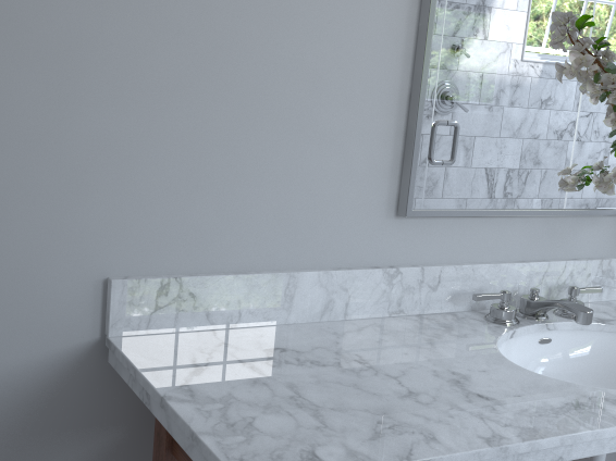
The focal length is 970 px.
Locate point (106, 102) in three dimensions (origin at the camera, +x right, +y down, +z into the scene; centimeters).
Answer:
(-35, -22, 171)

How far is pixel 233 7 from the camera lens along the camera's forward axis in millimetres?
1776

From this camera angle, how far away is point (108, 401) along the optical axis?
184 cm

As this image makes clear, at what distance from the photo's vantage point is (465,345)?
1929 mm

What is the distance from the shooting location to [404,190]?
2025 millimetres

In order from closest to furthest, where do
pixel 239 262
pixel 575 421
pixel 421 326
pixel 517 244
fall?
1. pixel 575 421
2. pixel 239 262
3. pixel 421 326
4. pixel 517 244

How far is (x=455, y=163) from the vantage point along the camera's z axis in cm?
206

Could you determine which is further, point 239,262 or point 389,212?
point 389,212

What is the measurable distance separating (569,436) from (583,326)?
2.28 ft

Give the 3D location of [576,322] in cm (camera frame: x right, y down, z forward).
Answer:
(57, 20, 204)

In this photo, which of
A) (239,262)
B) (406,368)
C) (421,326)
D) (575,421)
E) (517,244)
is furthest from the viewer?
(517,244)

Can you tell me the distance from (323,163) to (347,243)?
18 cm

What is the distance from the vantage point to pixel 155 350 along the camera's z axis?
1.74 metres

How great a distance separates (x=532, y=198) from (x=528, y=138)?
142 millimetres

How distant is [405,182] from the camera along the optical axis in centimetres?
202

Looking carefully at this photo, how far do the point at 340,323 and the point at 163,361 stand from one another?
442 millimetres

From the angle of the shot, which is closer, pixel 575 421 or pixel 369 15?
pixel 575 421

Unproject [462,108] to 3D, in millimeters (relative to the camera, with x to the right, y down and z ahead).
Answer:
(327, -260, 2032)

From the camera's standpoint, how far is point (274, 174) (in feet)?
6.21

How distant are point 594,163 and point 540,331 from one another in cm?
43

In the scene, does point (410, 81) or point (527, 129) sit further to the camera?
point (527, 129)

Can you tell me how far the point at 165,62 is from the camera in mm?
1741

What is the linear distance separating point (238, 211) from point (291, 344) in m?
0.27
